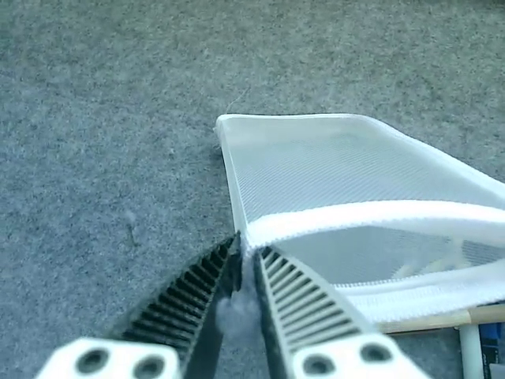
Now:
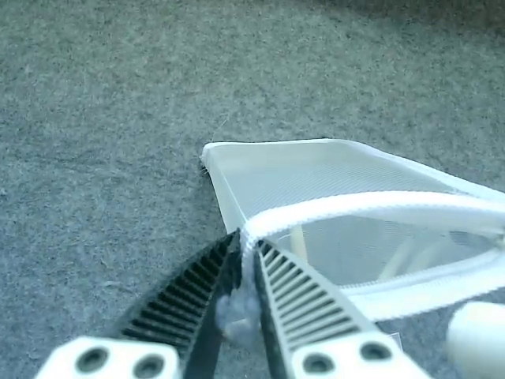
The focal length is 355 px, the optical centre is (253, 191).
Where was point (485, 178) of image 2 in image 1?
out of view
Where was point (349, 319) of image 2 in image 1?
on the gripper
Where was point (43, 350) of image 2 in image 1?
hidden
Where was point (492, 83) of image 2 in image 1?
out of view
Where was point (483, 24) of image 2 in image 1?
out of view
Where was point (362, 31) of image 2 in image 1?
out of view
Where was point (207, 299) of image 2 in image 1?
on the gripper
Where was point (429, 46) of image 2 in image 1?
out of view
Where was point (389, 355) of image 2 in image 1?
on the gripper
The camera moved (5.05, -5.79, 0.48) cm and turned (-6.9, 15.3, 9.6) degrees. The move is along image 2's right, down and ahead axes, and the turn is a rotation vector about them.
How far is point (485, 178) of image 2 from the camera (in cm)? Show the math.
Match in image 1: out of view, so can't triangulate
Depth ~ 35.4 cm
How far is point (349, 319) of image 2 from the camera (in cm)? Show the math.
Match in image 1: it moves with the camera, so can't triangulate
Depth ~ 8.1 cm
